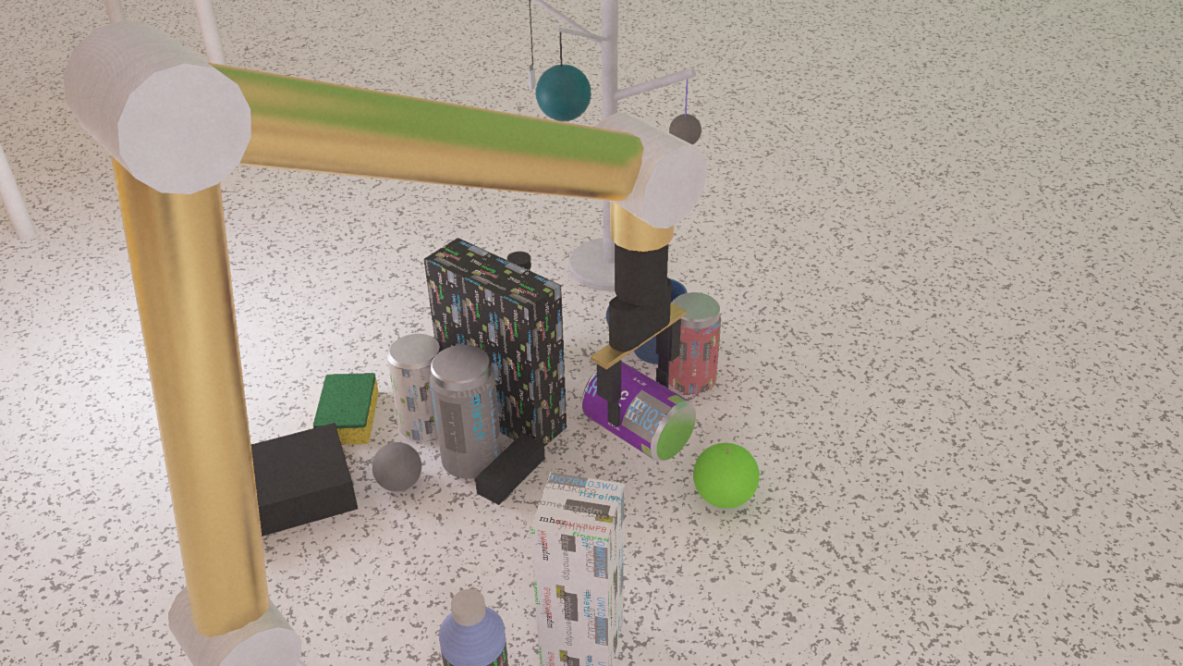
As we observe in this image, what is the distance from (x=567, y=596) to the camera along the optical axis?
37.73 inches

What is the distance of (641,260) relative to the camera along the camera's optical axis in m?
1.01

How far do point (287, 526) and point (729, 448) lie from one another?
1.639ft

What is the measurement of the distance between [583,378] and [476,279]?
0.26 m

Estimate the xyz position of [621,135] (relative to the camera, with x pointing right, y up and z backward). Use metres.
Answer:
(0.026, 0.174, -0.931)

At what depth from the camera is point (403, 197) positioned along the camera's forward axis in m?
1.75

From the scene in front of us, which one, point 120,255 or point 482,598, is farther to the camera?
point 120,255

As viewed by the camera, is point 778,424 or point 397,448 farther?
point 778,424

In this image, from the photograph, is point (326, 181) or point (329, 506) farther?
point (326, 181)

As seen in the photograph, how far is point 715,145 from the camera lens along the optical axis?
6.147ft

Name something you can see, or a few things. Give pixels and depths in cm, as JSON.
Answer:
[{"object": "block", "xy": [509, 469], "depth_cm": 121.7}, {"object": "jar", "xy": [697, 344], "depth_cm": 129.6}]

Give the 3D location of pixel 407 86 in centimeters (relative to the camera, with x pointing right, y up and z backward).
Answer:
(-36.3, 48.5, -208.2)

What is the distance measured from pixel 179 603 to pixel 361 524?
30.0 cm

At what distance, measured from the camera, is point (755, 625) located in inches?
42.28

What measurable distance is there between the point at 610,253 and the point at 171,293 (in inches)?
36.20

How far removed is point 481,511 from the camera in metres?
1.20

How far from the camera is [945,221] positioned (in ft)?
5.47

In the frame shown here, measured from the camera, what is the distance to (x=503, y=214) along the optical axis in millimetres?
1703
